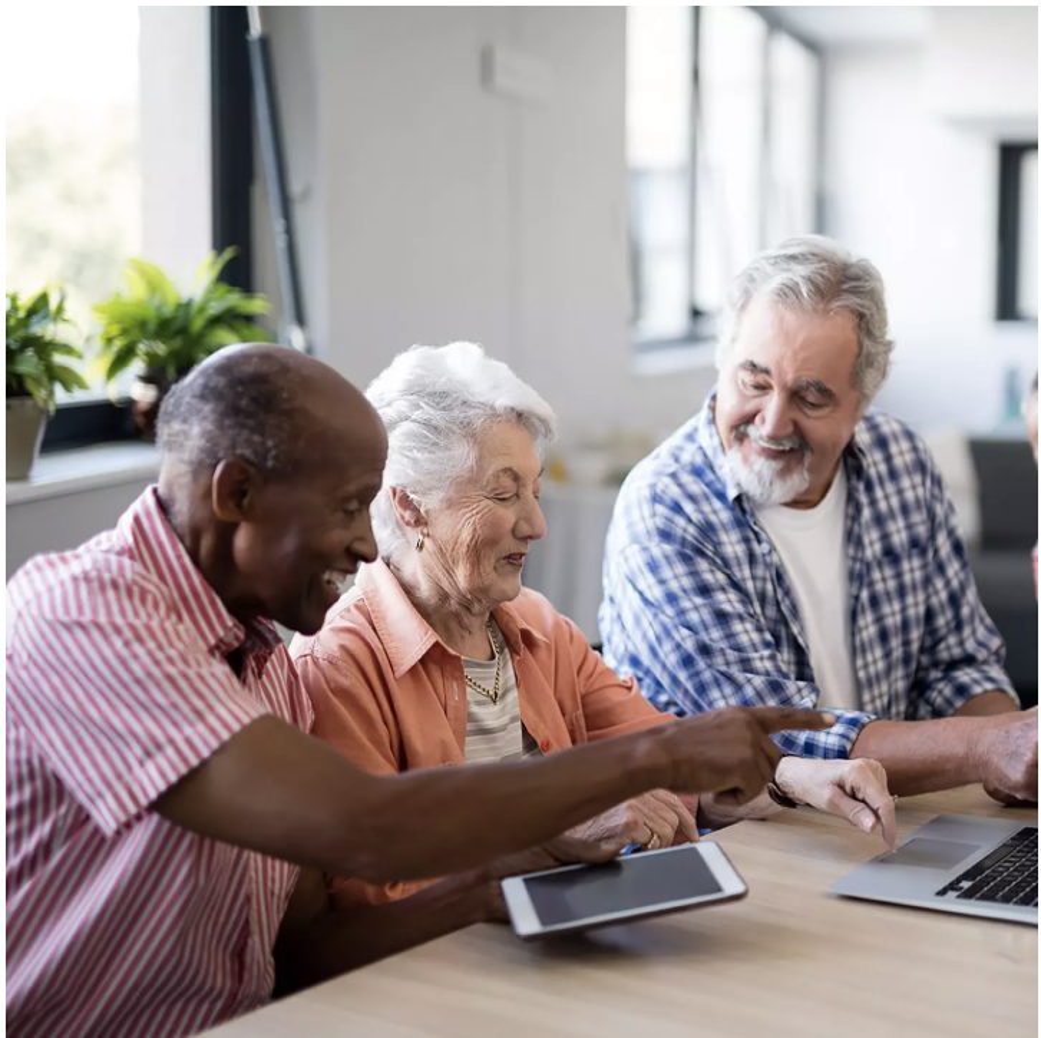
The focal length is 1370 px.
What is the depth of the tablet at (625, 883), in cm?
121.5
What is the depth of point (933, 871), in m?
1.355
